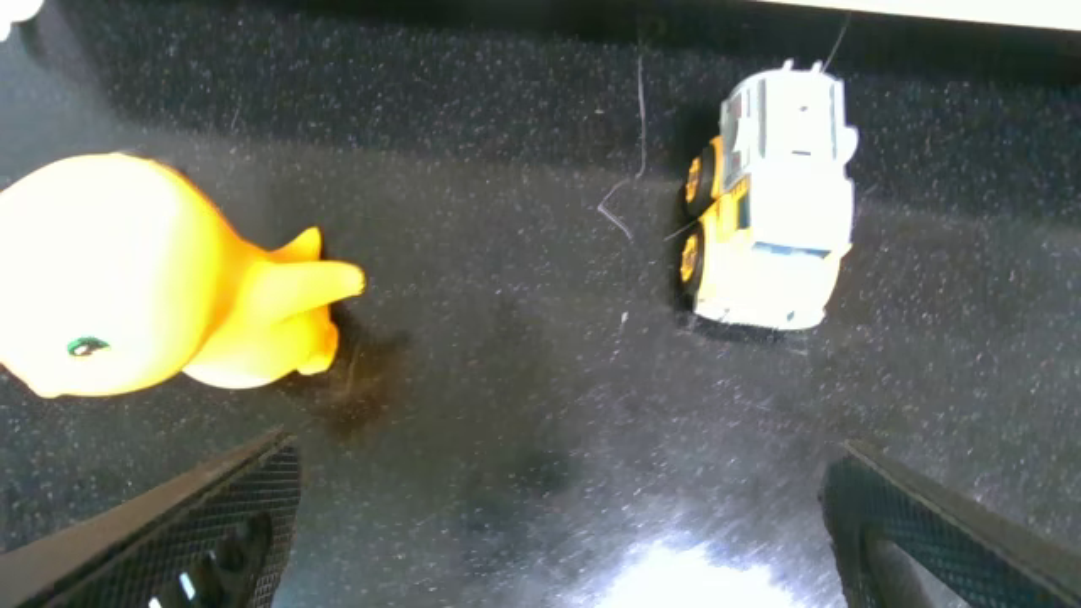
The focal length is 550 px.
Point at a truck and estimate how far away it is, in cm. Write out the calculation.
Pixel: (769, 201)
Opposite edges: (755, 325), (783, 65)
Size in pixels = sqrt((783 - 755)**2 + (325 - 65)**2) = 262 px
True size ~ 11.3 cm
Depth = focal length * true size / size in pixels = 550 * 11.3 / 262 = 23.7 cm
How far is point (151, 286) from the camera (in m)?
0.148
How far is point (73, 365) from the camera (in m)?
0.146
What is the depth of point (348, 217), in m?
0.294
